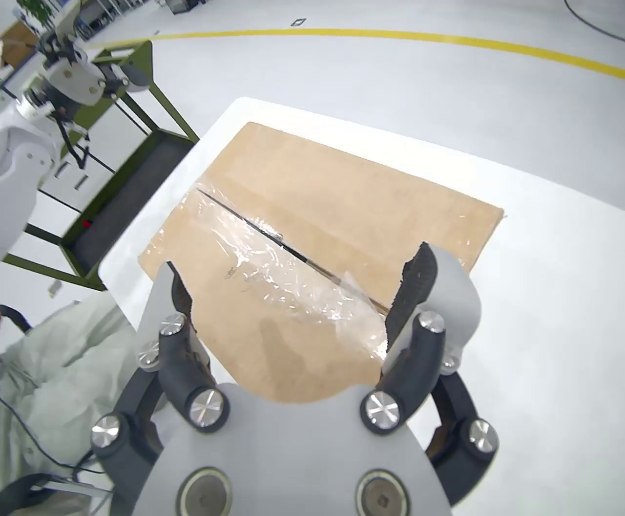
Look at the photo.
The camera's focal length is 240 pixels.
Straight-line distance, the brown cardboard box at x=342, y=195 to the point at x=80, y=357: 735 mm.
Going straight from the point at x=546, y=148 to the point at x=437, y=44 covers 1009 mm.
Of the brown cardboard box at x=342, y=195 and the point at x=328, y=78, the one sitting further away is the point at x=328, y=78.
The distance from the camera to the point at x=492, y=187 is 337 mm.
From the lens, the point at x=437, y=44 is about 1387 mm away.
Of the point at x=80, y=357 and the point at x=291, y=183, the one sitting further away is the point at x=80, y=357.
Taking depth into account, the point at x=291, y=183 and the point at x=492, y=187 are 315 mm apart.
